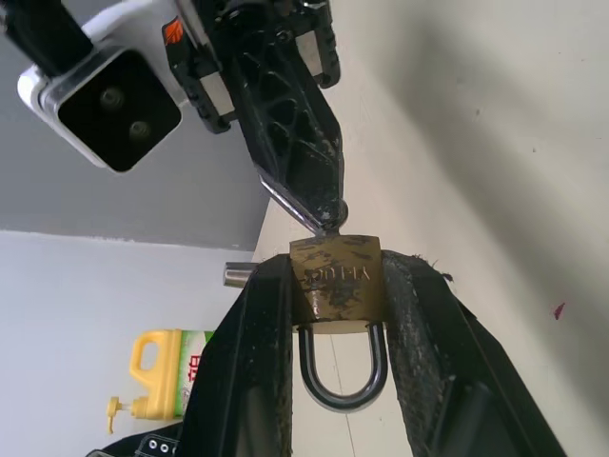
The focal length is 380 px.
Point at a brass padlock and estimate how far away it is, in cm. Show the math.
Location: (341, 299)
Edges: (337, 234), (343, 411)
Apparent size = √((343 - 337)² + (411 - 234)²) = 177 px
Real size ≈ 4.3 cm
Distance from the camera = focal length × real size / apparent size = 380 × 4.3 / 177 = 9.2 cm
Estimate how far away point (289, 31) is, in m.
0.124
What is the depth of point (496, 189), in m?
0.173
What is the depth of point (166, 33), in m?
0.128
